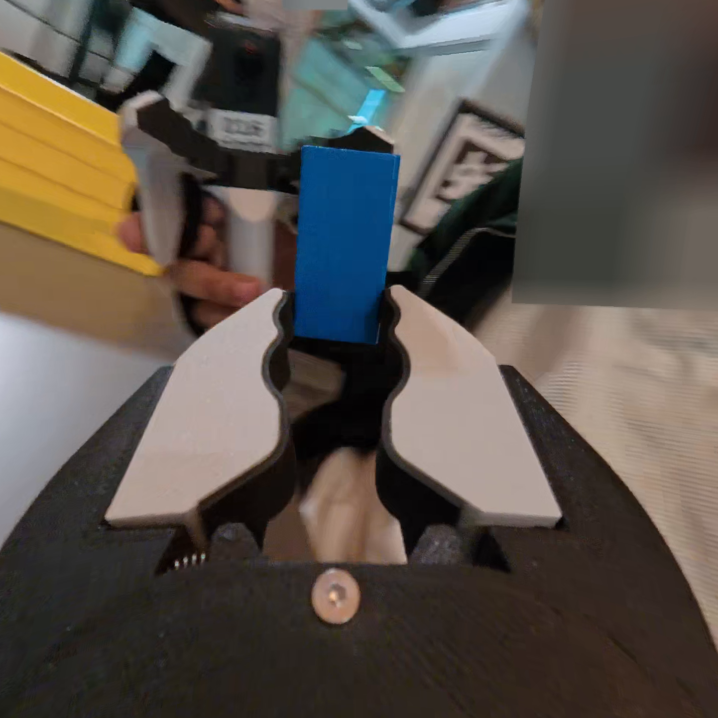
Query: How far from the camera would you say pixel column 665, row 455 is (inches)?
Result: ~7.9in
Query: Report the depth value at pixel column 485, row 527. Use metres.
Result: ~0.066m
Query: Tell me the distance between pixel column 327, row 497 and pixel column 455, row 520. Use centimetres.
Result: ~28.0cm
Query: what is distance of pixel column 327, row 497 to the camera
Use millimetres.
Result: ~332mm
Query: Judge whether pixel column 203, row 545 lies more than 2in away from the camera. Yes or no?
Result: yes
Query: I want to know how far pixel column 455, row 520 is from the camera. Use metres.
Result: ~0.068m
